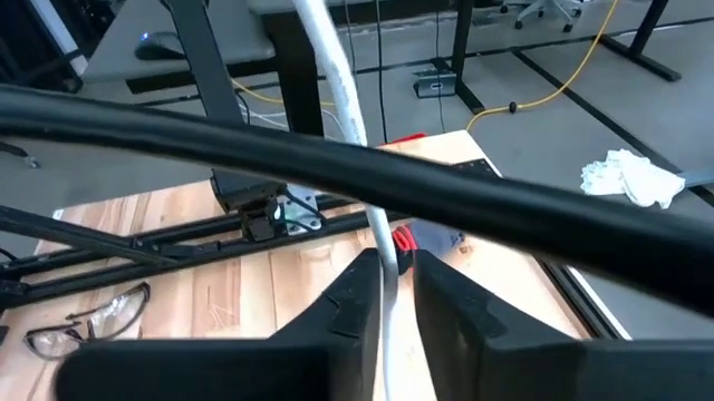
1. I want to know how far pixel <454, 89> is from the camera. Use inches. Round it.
Estimated at 93 inches.
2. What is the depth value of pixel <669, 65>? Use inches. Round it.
The depth is 97 inches.
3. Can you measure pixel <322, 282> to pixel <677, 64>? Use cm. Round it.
It comes to 317 centimetres.
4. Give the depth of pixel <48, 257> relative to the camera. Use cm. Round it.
It's 51 centimetres away.
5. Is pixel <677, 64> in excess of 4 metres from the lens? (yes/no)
No
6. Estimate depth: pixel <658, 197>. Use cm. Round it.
It's 160 centimetres away.
